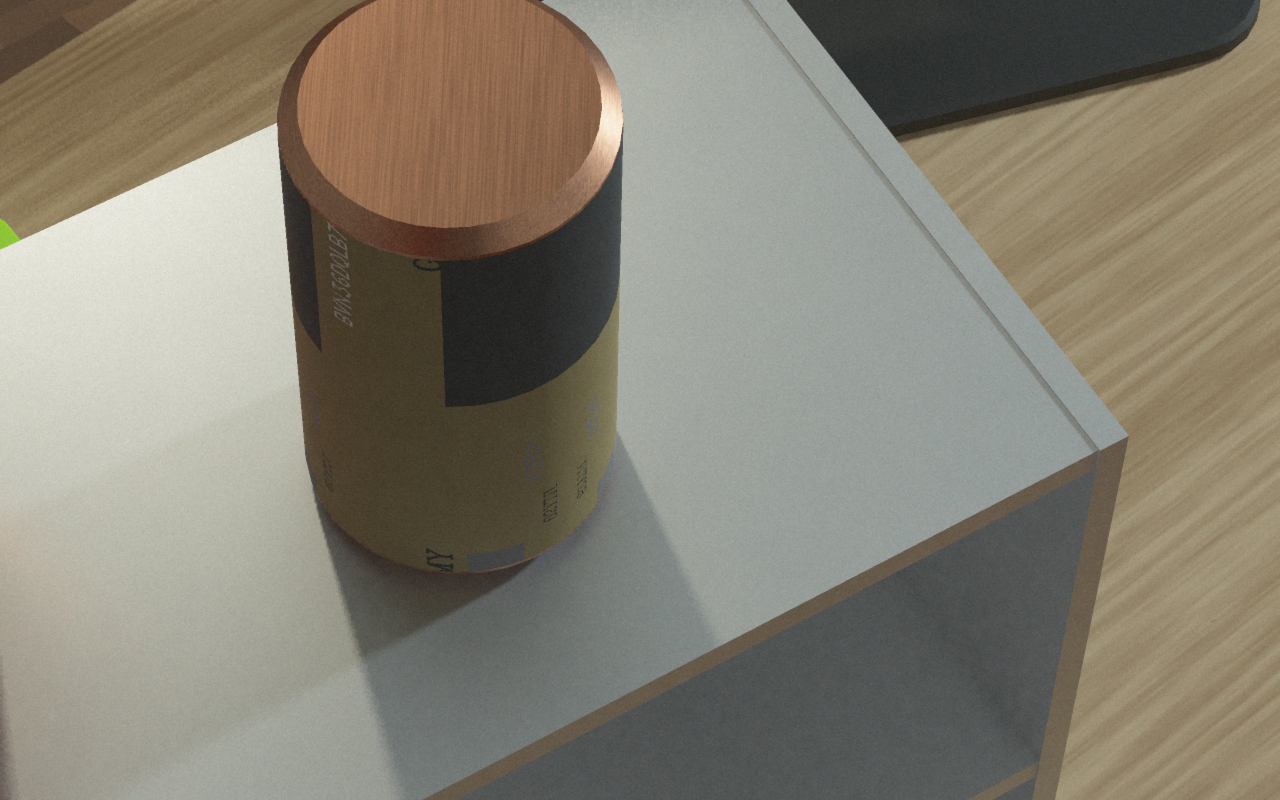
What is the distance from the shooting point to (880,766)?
3.427 ft

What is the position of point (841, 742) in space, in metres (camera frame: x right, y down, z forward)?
(0.049, 0.083, 1.048)

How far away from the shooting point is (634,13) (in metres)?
0.994

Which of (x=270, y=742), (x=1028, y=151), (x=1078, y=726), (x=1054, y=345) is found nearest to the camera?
(x=270, y=742)

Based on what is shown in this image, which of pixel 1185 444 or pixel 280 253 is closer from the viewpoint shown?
pixel 280 253

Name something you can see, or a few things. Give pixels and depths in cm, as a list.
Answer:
- can (454, 275): 81.6 cm

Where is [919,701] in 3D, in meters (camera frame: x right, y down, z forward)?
(0.068, 0.073, 1.055)

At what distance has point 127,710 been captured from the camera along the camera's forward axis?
2.925ft

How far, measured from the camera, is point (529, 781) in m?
1.041

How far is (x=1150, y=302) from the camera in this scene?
51.14 inches

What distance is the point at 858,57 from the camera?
1.335 m

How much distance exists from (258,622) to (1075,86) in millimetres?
503

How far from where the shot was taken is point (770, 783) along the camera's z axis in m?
1.042

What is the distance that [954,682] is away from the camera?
1.058 metres

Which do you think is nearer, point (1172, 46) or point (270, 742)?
point (270, 742)

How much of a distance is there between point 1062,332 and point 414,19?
0.489 metres

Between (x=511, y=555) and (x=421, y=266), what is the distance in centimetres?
10.7

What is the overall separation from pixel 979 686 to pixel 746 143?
0.163 meters
